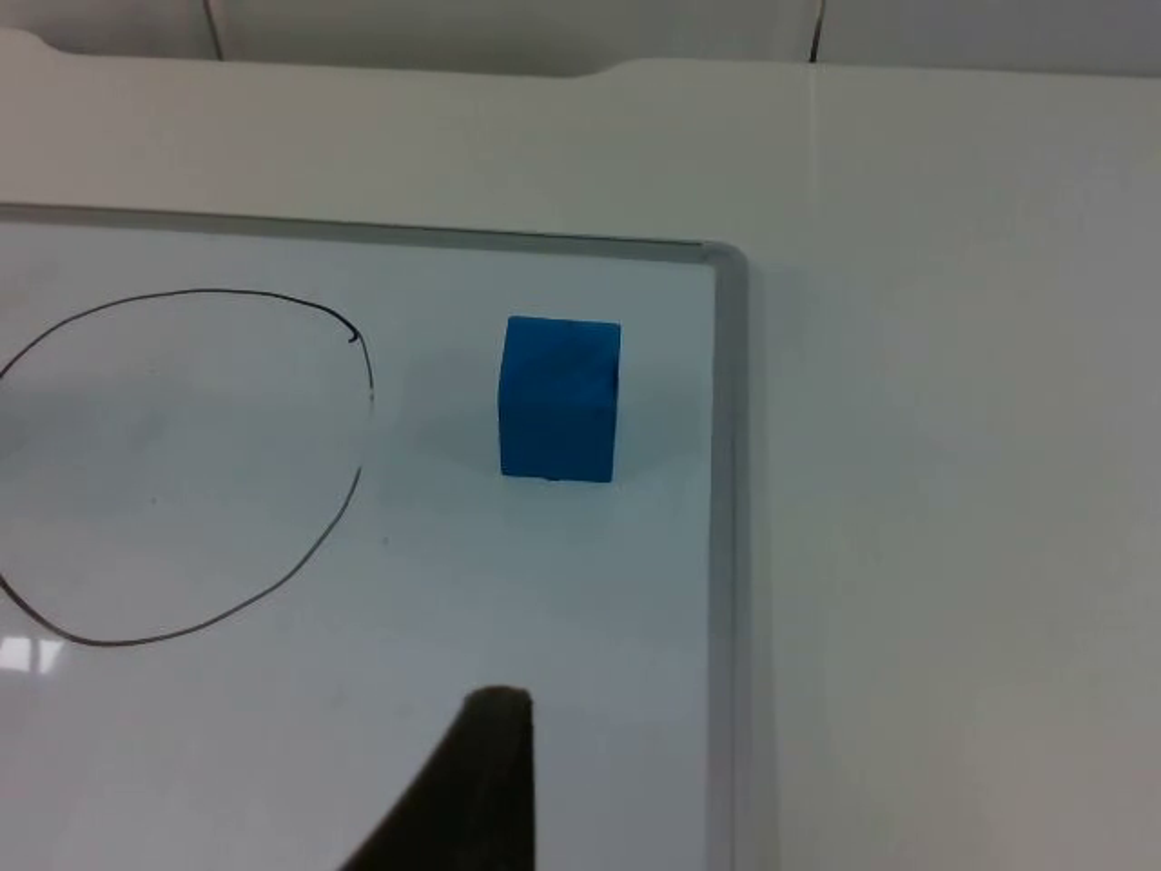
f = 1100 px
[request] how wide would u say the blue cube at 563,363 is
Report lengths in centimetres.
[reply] 4.7 cm
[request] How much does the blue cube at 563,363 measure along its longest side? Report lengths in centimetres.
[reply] 6.8 cm
